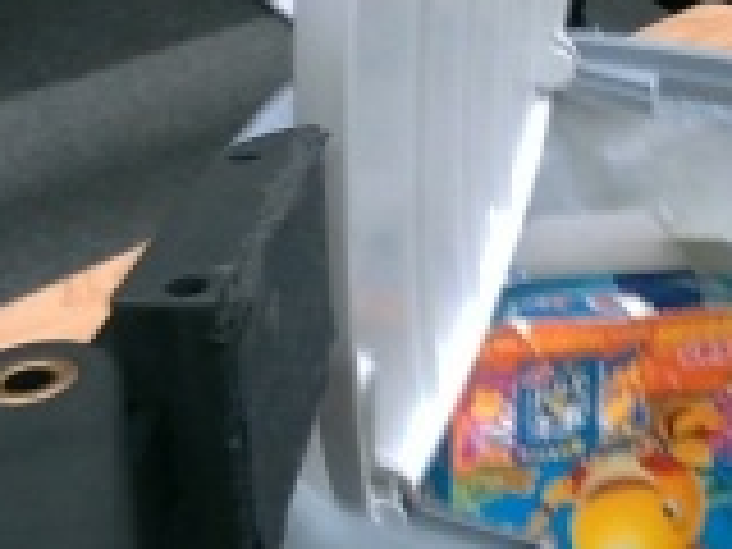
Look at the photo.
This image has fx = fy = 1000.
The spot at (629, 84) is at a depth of 26.1 centimeters.
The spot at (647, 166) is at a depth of 27.2 centimeters.
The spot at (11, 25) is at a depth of 208.6 centimeters.
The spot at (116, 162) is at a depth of 174.7 centimeters.
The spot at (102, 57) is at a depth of 200.9 centimeters.
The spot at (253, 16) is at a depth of 215.3 centimeters.
